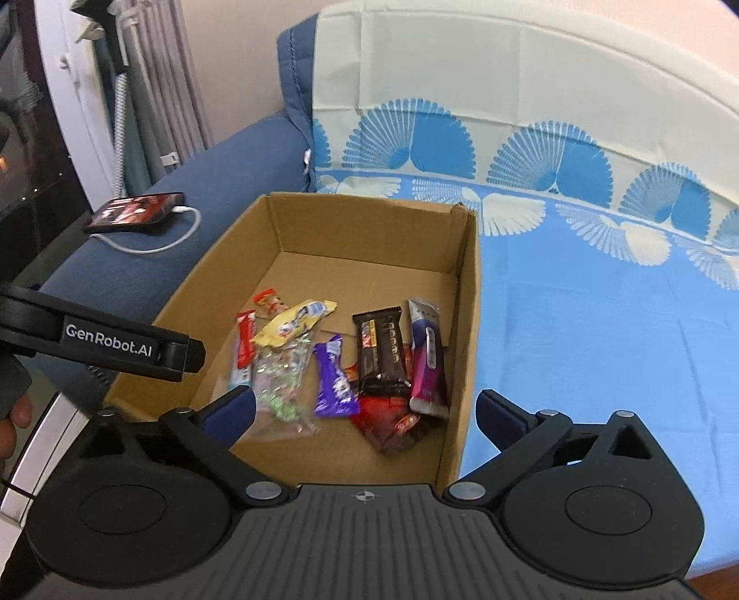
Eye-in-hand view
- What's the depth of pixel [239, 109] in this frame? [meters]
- Roughly 0.833 meters.
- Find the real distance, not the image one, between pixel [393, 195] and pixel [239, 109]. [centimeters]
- Roughly 60.3 centimeters.
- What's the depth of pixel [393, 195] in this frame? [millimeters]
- Roughly 623 millimeters.
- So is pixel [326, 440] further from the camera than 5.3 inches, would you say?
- Yep.
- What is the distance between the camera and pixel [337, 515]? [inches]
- Roughly 2.0 inches.
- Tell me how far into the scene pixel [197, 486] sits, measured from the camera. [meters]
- Roughly 0.054 meters.
